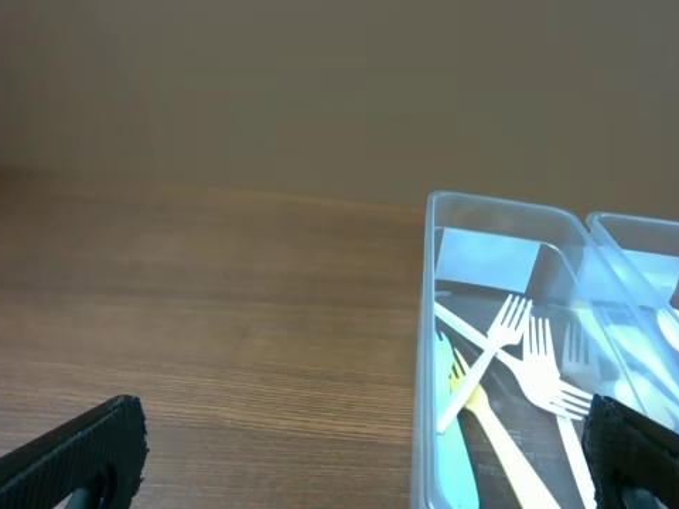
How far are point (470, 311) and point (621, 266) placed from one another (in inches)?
5.75

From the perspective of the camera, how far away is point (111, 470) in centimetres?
8.6

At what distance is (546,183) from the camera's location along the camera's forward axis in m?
0.590

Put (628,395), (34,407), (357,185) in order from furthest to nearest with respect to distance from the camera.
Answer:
(357,185) > (628,395) > (34,407)

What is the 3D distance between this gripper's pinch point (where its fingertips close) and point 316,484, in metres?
0.198

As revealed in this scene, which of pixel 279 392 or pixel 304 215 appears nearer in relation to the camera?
pixel 279 392

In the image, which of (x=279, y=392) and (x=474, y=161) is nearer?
(x=279, y=392)

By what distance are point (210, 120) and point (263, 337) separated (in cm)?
33.5

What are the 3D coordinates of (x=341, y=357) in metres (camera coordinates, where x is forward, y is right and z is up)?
(0.359, 0.002, -0.080)

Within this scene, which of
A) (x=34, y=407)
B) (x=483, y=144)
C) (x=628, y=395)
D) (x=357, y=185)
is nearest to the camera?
(x=34, y=407)

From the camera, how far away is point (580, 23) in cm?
48.8

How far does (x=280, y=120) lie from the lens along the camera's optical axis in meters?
0.579

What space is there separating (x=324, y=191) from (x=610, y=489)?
1.841 feet

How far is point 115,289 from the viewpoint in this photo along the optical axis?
415 mm

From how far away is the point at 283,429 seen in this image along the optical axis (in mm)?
298

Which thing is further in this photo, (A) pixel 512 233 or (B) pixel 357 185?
(B) pixel 357 185

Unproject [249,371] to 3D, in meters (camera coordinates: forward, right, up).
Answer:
(0.339, -0.065, -0.085)

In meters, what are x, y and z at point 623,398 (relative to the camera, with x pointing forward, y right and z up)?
(0.336, 0.217, -0.110)

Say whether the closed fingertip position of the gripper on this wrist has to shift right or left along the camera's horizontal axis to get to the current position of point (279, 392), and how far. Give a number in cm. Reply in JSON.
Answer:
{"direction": "left", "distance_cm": 4.6}

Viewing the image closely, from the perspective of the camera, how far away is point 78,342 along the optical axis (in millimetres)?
354

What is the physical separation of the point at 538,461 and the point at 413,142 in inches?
15.83

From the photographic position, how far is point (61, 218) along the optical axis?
1.715 ft

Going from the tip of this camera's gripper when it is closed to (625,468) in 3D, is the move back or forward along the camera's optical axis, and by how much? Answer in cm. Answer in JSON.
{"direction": "back", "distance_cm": 1.8}

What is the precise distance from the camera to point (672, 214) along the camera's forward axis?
0.600 m

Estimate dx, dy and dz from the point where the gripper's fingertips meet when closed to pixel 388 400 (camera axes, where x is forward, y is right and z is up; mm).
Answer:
(228, 30, -69)

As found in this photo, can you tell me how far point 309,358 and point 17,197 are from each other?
43.5 centimetres

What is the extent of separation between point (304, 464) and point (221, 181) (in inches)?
17.42
